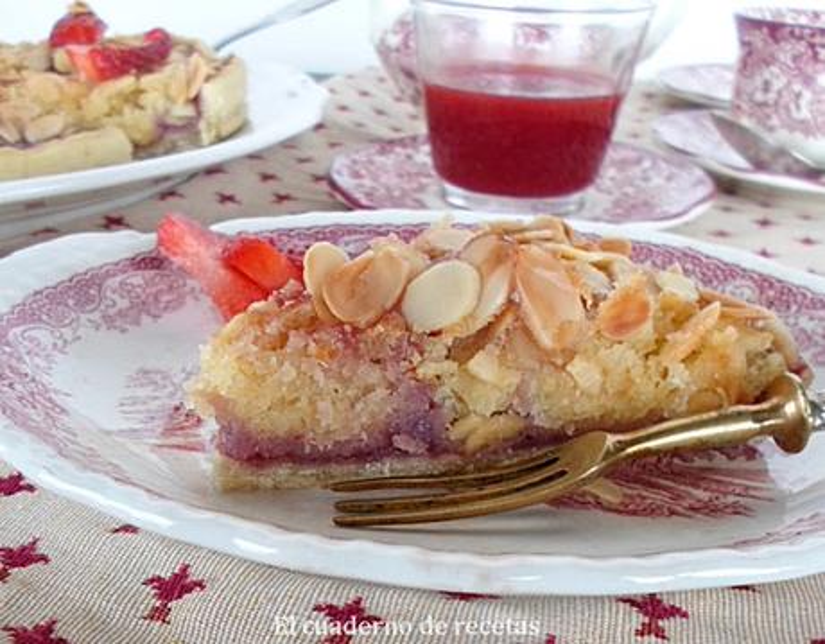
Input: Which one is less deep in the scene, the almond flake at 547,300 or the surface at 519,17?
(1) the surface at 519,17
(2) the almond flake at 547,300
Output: (2) the almond flake at 547,300
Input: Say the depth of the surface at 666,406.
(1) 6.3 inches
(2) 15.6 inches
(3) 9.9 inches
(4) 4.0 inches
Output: (2) 15.6 inches
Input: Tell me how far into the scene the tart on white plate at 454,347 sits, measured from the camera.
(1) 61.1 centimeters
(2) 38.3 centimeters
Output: (2) 38.3 centimeters
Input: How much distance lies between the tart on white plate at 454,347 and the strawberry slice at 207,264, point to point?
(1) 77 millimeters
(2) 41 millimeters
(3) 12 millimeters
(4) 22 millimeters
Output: (1) 77 millimeters
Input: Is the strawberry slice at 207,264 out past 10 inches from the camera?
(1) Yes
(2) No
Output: (1) Yes
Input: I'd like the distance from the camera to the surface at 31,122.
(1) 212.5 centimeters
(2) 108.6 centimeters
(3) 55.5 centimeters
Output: (3) 55.5 centimeters
